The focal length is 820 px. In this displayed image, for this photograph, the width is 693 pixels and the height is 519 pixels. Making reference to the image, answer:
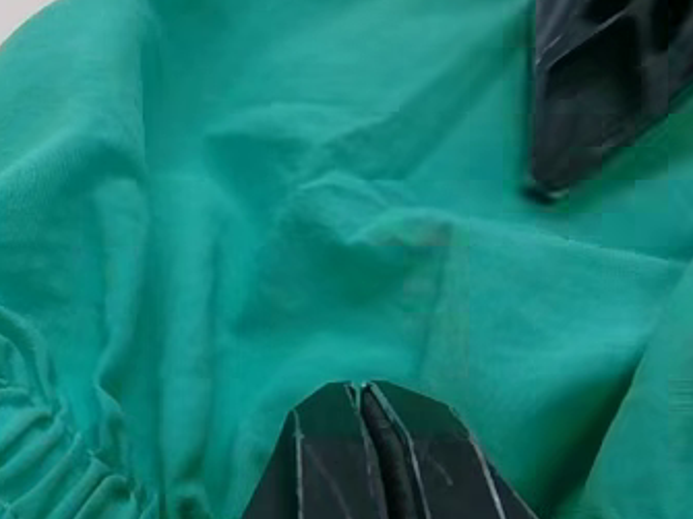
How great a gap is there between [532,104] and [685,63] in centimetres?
2.5

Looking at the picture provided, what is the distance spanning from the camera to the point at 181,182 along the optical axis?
0.418 ft

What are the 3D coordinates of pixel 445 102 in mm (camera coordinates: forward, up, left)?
(145, 27, -17)

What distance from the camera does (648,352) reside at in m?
0.10

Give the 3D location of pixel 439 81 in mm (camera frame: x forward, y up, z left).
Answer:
(148, 31, -16)

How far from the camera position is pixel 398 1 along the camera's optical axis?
17.6 centimetres

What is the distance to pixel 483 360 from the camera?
0.10 m

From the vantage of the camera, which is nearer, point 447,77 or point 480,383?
point 480,383

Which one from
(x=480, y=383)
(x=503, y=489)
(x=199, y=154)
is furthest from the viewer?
(x=199, y=154)

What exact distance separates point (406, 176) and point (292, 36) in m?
0.05

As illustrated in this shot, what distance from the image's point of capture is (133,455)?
0.290ft

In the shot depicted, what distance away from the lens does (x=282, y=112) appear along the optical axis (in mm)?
141

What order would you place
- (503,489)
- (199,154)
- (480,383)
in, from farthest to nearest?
(199,154), (480,383), (503,489)

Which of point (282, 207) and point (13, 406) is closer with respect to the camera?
point (13, 406)

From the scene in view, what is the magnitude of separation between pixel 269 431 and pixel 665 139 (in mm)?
86

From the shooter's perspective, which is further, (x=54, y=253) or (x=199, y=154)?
(x=199, y=154)

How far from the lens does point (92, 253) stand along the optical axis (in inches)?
4.05

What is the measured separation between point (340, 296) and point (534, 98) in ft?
0.16

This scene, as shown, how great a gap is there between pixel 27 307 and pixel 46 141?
2.6 centimetres

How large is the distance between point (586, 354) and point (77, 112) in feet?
0.25

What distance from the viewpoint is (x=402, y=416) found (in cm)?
7.6

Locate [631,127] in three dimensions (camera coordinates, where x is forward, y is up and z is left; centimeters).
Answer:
(13.4, 2.0, -4.4)

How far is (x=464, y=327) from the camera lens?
0.341ft
